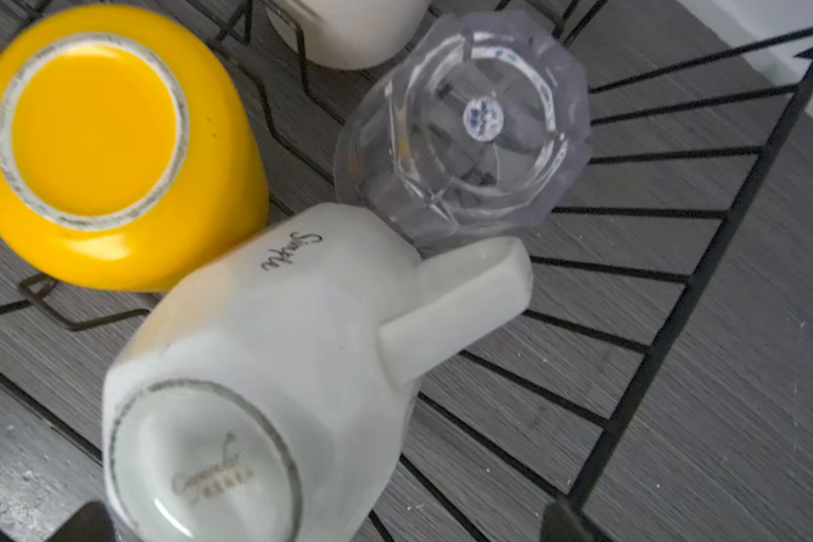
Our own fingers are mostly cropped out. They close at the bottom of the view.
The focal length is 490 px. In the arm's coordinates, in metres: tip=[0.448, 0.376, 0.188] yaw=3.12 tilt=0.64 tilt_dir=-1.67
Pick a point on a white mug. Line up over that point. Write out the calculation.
White mug: pixel (261, 384)
Where the gripper would land: (337, 511)
Error right in the image ≈ -0.016 m
Error up in the image ≈ 0.025 m
Image right, in the arm's axes = (cos(yaw), sin(yaw)) = (cos(3.12), sin(3.12)) = (-1.000, 0.022)
Image up, in the arm's axes = (-sin(yaw), cos(yaw)) = (-0.022, -1.000)
Move = error right * image right + error up * image up = -0.016 * (-1.000, 0.022) + 0.025 * (-0.022, -1.000) = (0.015, -0.025) m
Target = tip + move = (0.448, 0.376) + (0.015, -0.025) = (0.463, 0.351) m
Length of the move = sqrt(0.015^2 + (-0.025)^2) = 0.029 m
Lined up before moving (within 0.02 m)? 0.029 >= 0.02, so no
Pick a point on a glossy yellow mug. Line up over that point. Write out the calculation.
Glossy yellow mug: pixel (100, 152)
Where the gripper would land: (337, 511)
Error right in the image ≈ -0.062 m
Error up in the image ≈ 0.078 m
Image right, in the arm's axes = (cos(yaw), sin(yaw)) = (cos(3.12), sin(3.12)) = (-1.000, 0.022)
Image up, in the arm's axes = (-sin(yaw), cos(yaw)) = (-0.022, -1.000)
Move = error right * image right + error up * image up = -0.062 * (-1.000, 0.022) + 0.078 * (-0.022, -1.000) = (0.060, -0.079) m
Target = tip + move = (0.448, 0.376) + (0.060, -0.079) = (0.508, 0.297) m
Length of the move = sqrt(0.060^2 + (-0.079)^2) = 0.099 m
Lined up before moving (within 0.02 m)? 0.099 >= 0.02, so no
